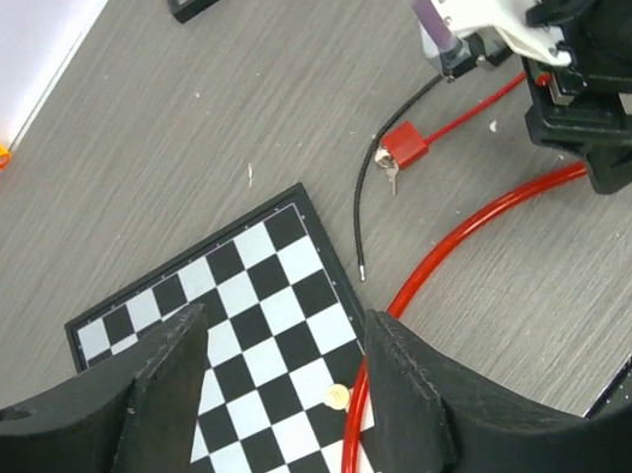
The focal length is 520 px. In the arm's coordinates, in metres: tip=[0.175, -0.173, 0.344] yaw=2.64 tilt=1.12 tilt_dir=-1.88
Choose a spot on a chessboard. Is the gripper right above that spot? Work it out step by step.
Chessboard: at (262, 274)
Going straight down, the gripper lands at: (432, 347)
Error right in the image ≈ -0.153 m
Error up in the image ≈ 0.071 m
Image right, in the arm's axes = (cos(yaw), sin(yaw)) = (cos(2.64), sin(2.64)) = (-0.877, 0.481)
Image up, in the arm's axes = (-sin(yaw), cos(yaw)) = (-0.481, -0.877)
Move = error right * image right + error up * image up = -0.153 * (-0.877, 0.481) + 0.071 * (-0.481, -0.877) = (0.100, -0.136) m
Goal = tip + move = (0.175, -0.173) + (0.100, -0.136) = (0.275, -0.309) m
Distance to move = sqrt(0.100^2 + (-0.136)^2) = 0.169 m
Lined up (within 0.02 m)? 0.169 >= 0.02, so no
